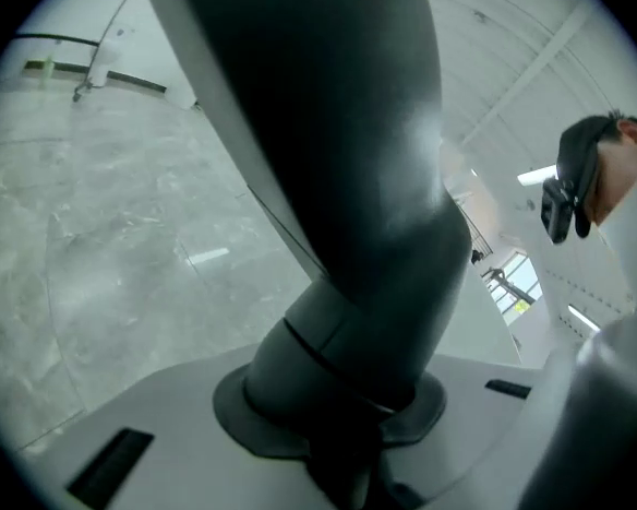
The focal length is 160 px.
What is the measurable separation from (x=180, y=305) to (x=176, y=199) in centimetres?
42.1

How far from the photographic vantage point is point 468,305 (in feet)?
1.341

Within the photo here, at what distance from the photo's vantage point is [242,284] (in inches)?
19.63

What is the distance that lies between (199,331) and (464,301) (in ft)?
2.497

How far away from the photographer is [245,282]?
0.513 metres

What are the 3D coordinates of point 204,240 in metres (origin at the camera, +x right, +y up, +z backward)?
(-0.382, 0.048, -0.497)

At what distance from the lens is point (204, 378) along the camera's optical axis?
26.6cm

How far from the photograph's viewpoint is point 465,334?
42.5 cm

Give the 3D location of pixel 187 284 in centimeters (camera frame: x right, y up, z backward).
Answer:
(-34.8, -7.7, -37.2)

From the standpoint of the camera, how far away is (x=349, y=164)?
0.216 ft

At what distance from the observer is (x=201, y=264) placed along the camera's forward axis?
437 mm

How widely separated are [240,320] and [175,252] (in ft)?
0.893

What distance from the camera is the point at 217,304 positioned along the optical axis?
1.317 feet

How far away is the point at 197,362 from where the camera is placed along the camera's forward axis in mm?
280

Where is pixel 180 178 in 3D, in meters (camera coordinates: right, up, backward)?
(-0.606, 0.334, -0.572)
